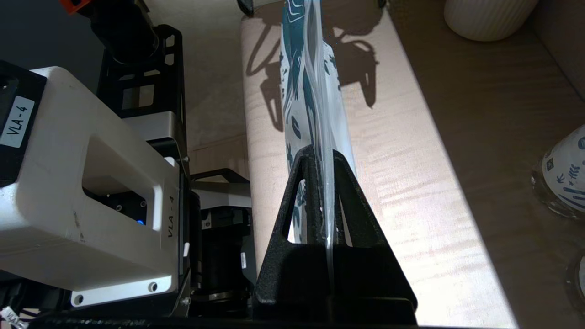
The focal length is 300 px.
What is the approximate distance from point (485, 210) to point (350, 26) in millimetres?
281

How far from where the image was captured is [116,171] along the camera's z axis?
34.0 cm

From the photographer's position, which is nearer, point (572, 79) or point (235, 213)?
point (572, 79)

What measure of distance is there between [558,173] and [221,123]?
4.128ft

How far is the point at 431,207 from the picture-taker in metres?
0.278

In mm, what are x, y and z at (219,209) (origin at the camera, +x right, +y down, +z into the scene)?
(-224, 137, 885)

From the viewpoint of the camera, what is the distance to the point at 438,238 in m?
0.265

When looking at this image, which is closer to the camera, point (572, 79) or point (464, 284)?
point (464, 284)

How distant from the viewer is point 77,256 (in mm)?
257

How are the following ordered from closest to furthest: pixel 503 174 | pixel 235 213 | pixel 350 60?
pixel 503 174
pixel 350 60
pixel 235 213

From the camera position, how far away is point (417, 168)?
296 millimetres

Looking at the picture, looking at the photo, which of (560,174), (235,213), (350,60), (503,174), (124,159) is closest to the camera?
(560,174)

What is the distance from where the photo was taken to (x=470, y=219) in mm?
269

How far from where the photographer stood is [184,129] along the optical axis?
0.523 meters

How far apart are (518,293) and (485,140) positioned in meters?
0.144

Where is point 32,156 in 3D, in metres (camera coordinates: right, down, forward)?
(-0.183, -0.005, 0.203)

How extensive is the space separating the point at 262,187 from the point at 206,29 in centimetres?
161.5

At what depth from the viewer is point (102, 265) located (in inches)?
11.59

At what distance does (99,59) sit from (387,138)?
0.574 meters

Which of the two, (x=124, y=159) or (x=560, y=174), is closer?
(x=560, y=174)

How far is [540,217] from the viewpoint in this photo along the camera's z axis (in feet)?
0.857

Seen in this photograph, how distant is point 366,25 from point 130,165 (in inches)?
13.60

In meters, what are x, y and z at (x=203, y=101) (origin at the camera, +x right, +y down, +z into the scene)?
(-0.440, -0.307, 1.427)
